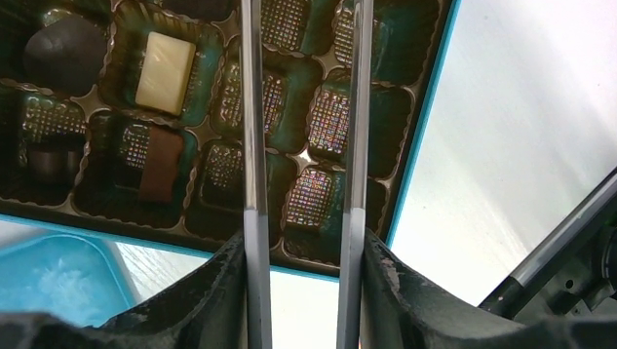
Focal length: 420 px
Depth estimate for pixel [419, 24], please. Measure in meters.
Roughly 0.190 meters.
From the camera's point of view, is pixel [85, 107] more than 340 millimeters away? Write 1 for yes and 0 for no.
0
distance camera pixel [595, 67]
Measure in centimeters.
Close to 27.0 centimeters.
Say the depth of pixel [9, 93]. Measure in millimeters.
Somewhere near 166 millimeters.
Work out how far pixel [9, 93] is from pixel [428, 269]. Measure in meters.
Straight line: 0.233 meters.
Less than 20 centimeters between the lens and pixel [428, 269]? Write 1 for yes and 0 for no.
0
